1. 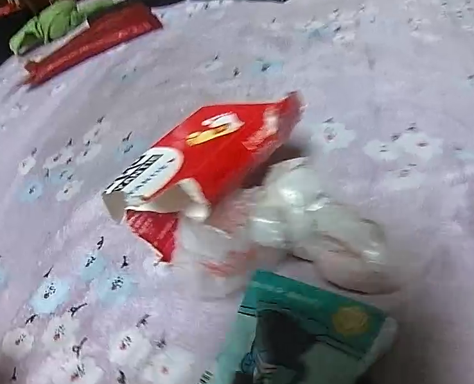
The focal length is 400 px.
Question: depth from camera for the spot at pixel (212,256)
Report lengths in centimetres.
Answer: Roughly 13.7cm.

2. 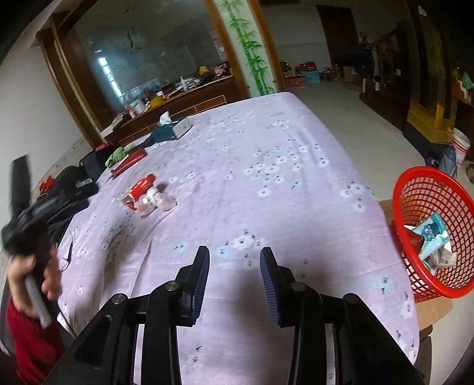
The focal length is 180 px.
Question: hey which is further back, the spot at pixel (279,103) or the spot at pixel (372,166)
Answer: It would be the spot at pixel (372,166).

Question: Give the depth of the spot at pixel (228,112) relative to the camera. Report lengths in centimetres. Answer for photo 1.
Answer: About 16.6cm.

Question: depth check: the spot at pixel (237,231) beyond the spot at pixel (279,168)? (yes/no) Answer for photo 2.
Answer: no

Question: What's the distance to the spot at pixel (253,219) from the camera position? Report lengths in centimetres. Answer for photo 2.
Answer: Close to 25.4cm.

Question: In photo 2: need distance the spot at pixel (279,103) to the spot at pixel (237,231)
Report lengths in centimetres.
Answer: About 51.8cm, straight-line.

